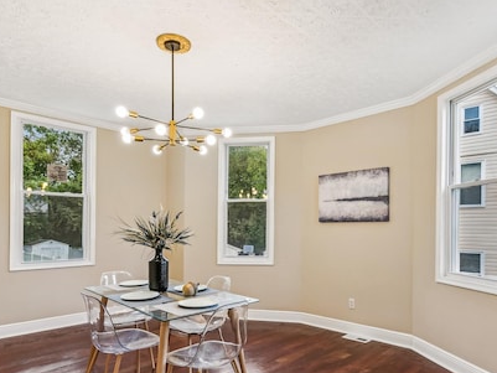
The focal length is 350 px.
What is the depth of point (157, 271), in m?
2.840
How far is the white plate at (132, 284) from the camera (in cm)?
310.5
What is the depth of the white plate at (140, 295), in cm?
264.8
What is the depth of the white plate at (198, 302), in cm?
242.8
